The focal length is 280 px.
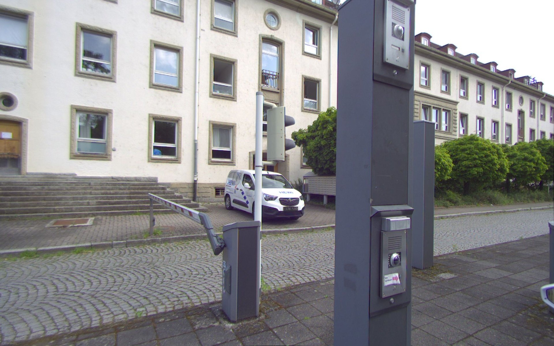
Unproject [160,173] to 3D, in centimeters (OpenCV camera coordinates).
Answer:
(-587, -7, 1407)

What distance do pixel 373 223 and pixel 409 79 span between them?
10485 mm

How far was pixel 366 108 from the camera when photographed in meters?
1.26

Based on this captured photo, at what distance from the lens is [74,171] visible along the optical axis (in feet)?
40.5

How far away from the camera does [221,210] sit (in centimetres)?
1170

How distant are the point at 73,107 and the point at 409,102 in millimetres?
14771

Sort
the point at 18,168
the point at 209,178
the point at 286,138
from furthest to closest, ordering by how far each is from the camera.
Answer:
the point at 209,178, the point at 18,168, the point at 286,138

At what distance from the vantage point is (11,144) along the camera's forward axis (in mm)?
11494

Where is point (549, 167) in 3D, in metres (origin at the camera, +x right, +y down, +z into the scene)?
(22.40, -0.56, 23.54)

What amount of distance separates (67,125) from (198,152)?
5669 mm

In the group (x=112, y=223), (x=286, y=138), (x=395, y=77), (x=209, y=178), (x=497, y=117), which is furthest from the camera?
(x=497, y=117)

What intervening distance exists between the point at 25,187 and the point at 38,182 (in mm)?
434

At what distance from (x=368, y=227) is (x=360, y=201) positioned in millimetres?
5094

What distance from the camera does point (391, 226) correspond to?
393 inches

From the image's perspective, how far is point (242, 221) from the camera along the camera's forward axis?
32.0ft

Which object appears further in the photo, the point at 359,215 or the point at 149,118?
the point at 149,118

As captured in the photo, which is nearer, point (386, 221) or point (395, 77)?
point (395, 77)

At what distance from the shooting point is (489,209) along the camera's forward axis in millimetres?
15957

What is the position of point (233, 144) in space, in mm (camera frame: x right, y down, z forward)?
(-2538, -1655, 15887)

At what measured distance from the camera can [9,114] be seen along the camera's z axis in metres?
11.3

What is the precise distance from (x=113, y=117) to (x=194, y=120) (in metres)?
3.63

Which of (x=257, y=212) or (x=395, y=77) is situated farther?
(x=257, y=212)

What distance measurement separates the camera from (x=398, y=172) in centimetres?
136
